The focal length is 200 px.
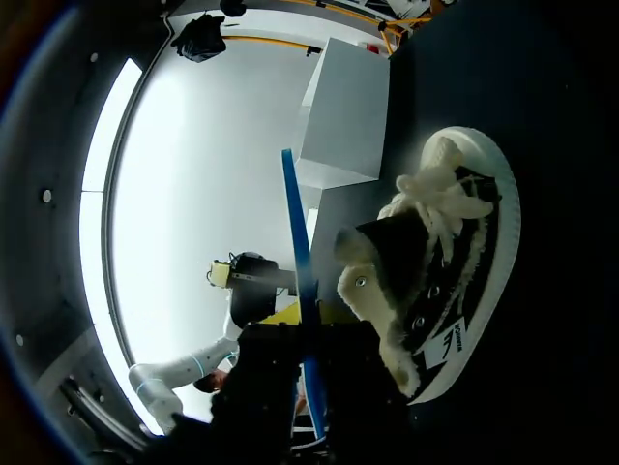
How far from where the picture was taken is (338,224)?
0.502 metres

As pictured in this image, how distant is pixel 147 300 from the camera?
1.280m

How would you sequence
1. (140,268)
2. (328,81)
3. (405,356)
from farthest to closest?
(140,268) > (328,81) > (405,356)

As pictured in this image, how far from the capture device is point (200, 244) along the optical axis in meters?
1.380

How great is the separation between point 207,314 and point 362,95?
1.732 metres

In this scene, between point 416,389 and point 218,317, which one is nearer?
point 416,389

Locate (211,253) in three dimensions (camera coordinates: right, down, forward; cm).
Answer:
(-75.4, 16.7, 140.5)

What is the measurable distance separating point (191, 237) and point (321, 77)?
4.784 feet

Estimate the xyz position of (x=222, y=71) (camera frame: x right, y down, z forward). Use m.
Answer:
(-0.756, -1.367, 1.219)

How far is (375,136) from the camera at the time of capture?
31.9cm

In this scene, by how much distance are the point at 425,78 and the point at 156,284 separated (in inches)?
76.90

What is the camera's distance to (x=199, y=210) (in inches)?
53.37

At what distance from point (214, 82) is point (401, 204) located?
1855 mm

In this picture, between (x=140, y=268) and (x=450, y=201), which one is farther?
(x=140, y=268)

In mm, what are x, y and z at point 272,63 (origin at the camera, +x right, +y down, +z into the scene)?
(-339, -1459, 1306)

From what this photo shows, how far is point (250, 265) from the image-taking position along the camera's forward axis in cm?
27.7

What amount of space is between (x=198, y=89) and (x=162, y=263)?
57.65 inches

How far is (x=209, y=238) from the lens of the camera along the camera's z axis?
1393 mm

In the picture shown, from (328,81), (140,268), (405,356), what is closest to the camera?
(405,356)

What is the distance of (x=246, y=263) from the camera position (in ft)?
0.911

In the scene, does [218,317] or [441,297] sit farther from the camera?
[218,317]

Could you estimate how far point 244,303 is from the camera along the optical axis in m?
0.274

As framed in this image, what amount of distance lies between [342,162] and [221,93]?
62.32 inches
